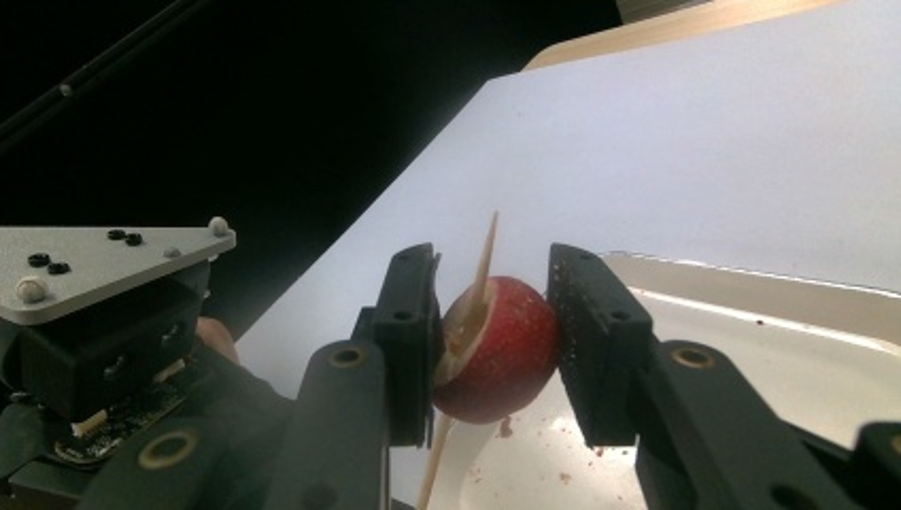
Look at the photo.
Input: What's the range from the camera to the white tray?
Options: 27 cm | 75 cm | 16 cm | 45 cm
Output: 16 cm
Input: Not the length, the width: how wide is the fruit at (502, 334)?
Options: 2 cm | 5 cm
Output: 2 cm
